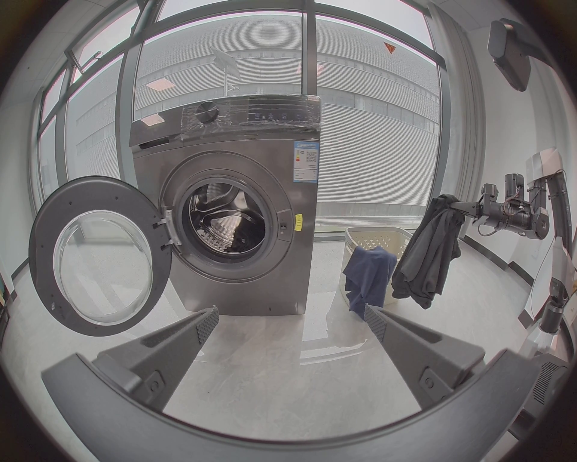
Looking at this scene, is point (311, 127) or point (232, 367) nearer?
point (311, 127)

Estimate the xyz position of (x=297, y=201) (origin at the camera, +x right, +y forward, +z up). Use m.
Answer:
(0.026, 0.440, 0.080)

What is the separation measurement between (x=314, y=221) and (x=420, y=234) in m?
0.299

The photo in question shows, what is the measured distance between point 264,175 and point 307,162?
119mm

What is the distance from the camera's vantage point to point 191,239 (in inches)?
19.52

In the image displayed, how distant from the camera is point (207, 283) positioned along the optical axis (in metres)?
0.552

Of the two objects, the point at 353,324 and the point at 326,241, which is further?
the point at 326,241

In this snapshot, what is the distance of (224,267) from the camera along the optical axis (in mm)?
528

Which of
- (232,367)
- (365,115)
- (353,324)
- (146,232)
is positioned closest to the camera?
(146,232)

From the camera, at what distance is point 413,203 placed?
53.05 inches

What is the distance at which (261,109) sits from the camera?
323mm

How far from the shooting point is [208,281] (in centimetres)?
54.7

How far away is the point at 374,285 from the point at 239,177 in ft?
1.946

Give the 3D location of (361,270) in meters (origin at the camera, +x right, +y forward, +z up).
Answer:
(0.278, 0.552, -0.153)

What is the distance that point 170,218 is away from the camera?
43.8 cm

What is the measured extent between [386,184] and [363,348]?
128.9 cm

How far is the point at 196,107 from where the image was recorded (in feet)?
1.000
